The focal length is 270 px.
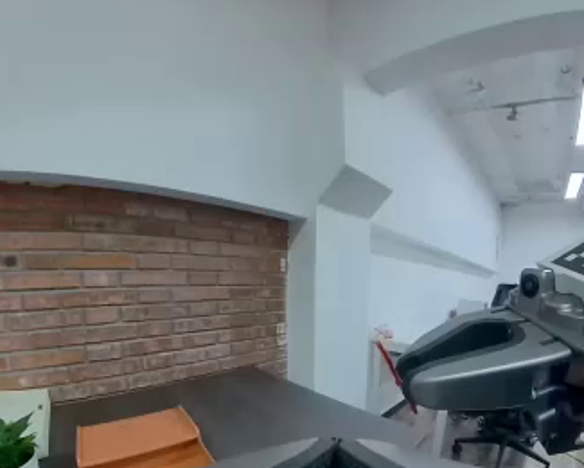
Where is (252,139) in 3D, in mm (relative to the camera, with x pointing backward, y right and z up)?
(-1160, -166, 392)

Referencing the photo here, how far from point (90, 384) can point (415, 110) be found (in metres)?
3.03

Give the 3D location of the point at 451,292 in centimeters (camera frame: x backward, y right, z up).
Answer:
(-306.9, 206.1, -68.1)

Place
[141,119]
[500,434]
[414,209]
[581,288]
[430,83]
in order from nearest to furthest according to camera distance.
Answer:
[581,288], [141,119], [500,434], [414,209], [430,83]

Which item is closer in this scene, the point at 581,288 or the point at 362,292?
the point at 581,288

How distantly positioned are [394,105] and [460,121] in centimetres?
183.3

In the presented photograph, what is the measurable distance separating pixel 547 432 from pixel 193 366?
1137mm

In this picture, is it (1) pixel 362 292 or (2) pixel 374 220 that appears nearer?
(1) pixel 362 292

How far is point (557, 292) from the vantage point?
0.448 feet

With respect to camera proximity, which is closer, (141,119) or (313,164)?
(141,119)

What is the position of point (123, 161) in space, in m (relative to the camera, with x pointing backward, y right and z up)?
(-0.834, -0.528, 0.246)

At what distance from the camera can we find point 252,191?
1134 millimetres

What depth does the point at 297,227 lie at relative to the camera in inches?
54.03

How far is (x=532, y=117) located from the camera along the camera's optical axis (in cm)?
286.1

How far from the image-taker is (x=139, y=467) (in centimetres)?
39.5

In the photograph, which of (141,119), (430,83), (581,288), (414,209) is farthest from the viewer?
(430,83)

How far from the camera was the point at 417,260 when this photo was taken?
2.44 m

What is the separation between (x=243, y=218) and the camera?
126.6cm

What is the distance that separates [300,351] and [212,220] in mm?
734

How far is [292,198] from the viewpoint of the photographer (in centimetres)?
126.6

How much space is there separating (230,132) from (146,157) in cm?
34.5

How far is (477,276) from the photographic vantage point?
396.1cm

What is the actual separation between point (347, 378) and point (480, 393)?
135.5 centimetres
